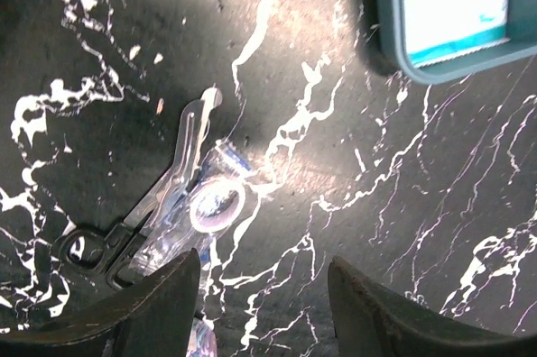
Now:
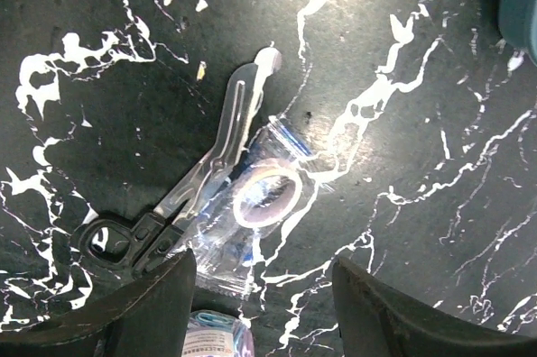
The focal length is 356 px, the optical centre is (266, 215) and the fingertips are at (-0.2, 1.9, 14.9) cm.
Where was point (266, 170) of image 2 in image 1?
[216, 184]
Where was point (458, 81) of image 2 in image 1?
[362, 110]
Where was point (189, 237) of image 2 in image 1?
[153, 241]
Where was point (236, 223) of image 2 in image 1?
[193, 227]
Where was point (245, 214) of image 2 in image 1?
[200, 219]
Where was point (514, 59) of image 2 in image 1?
[401, 94]
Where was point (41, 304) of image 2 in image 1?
[21, 312]
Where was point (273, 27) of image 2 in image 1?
[213, 73]
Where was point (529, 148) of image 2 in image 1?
[427, 161]
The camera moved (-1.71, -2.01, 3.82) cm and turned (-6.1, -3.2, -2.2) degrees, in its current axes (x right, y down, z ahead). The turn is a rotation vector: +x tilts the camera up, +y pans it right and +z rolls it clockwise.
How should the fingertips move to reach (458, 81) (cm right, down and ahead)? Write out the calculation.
In image 1: (362, 110)
Lens distortion: small
With the camera's turn undone = (362, 110) rotated by (6.1, 3.2, 2.2) degrees = (393, 69)
Shift in x = 393 - 458 = -65 px
Pixels from centre = 393 - 266 = 127 px
Depth = (focal length * move right - pixels from centre * move ahead) / shift = (356 * (-1.71) - 127 * 3.82) / (-65) = (-608.76 - 485.14) / (-65) = -1093.9 / (-65) = 16.8 cm
Right of the camera ~ 9.2 cm
Down from the camera ~ -6.4 cm
From the fingertips = (right, down, depth) - fingertips = (9.2, -6.4, 16.8) - (-0.2, 1.9, 14.9) = (9.4, -8.3, 1.9) cm
Between the fingers? no
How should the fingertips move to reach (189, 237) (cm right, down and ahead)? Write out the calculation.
In image 1: (153, 241)
Lens distortion: small
With the camera's turn undone = (153, 241) rotated by (6.1, 3.2, 2.2) degrees = (175, 199)
Shift in y = 199 - 237 = -38 px
Pixels from centre = 199 - 215 = -16 px
Depth = (focal length * move down - pixels from centre * move ahead) / shift = (356 * (-2.01) - (-16) * 3.82) / (-38) = (-715.56 - (-61.12)) / (-38) = -654.44 / (-38) = 17.2 cm
Right of the camera = (x - centre x) * depth / focal length = (189 - 266) * 17.2 / 356 = -3.7 cm
Down from the camera = (y - centre y) * depth / focal length = (237 - 215) * 17.2 / 356 = 1.1 cm
From the fingertips = (right, down, depth) - fingertips = (-3.7, 1.1, 17.2) - (-0.2, 1.9, 14.9) = (-3.5, -0.8, 2.3) cm
Between the fingers? no
